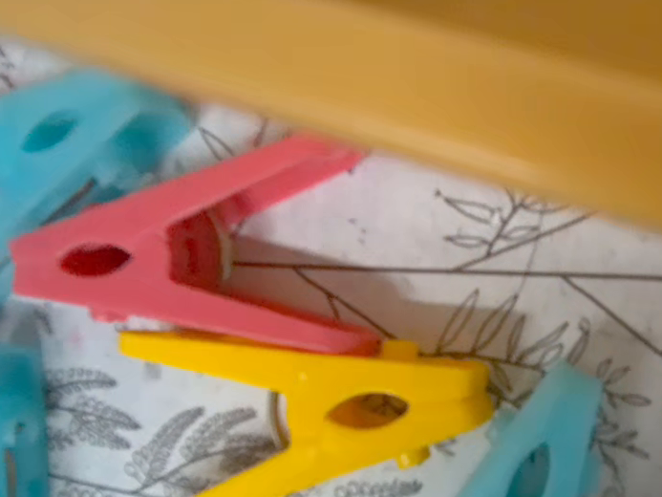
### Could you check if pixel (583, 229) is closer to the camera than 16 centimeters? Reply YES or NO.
YES.

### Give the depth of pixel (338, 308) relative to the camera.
10.7 centimeters, roughly.

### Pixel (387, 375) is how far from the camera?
I'd estimate 9.2 centimeters.

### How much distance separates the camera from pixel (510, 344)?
Its depth is about 9.5 centimeters.

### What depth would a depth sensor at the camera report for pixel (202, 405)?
Maybe 11.7 centimeters.

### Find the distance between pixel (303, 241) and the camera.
The depth is 11.1 centimeters.

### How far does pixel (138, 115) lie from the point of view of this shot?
The depth is 11.3 centimeters.

